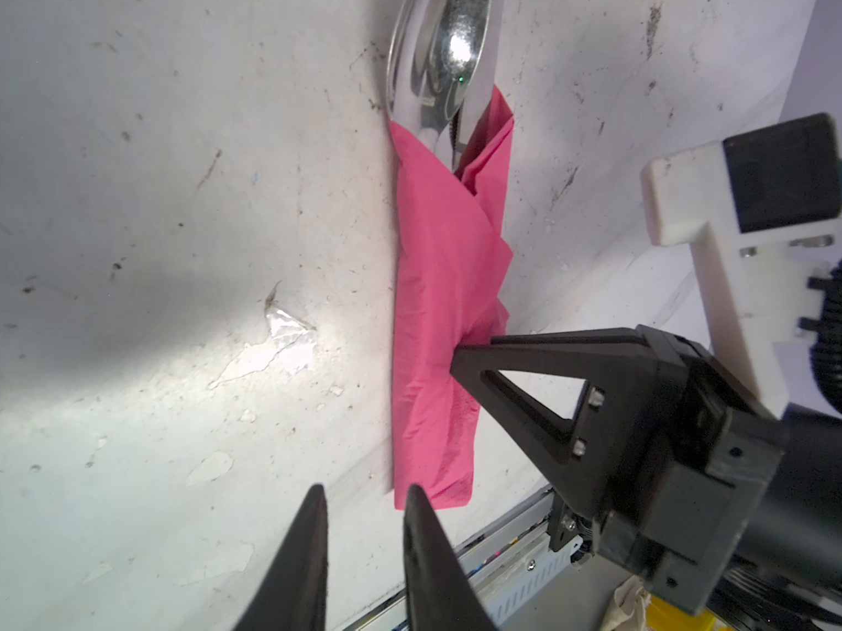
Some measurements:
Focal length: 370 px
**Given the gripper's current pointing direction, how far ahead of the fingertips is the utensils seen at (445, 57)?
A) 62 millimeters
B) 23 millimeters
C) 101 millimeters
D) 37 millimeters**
C) 101 millimeters

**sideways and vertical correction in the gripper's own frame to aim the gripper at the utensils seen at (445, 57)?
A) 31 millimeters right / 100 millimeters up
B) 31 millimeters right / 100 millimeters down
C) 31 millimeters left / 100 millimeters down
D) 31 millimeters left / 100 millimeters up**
A) 31 millimeters right / 100 millimeters up

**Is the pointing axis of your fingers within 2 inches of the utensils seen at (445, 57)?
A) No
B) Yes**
A) No

